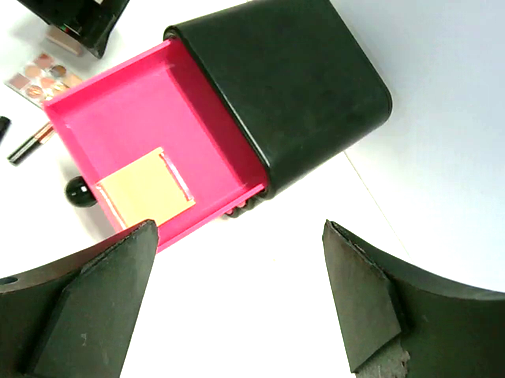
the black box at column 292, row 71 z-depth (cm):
31.0
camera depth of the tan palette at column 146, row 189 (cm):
30.0
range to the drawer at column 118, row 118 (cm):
30.7
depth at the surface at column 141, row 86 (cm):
31.3
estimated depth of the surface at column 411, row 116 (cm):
40.2
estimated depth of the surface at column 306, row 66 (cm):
31.8
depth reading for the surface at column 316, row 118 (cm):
30.7
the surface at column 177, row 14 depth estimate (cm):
49.4
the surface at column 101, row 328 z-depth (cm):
9.5
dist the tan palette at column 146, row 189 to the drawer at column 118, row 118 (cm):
7.8
